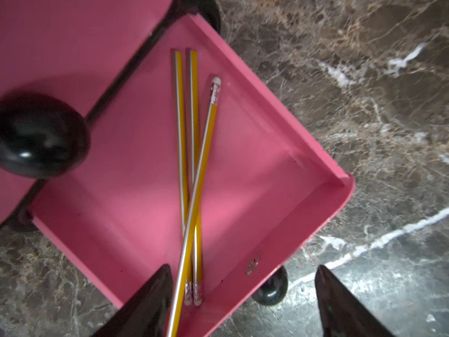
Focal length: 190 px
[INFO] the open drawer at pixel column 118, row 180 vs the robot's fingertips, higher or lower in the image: higher
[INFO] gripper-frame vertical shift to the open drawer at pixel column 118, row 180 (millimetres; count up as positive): +8
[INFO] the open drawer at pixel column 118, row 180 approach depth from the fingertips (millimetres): 76
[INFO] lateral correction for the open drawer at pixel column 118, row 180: left
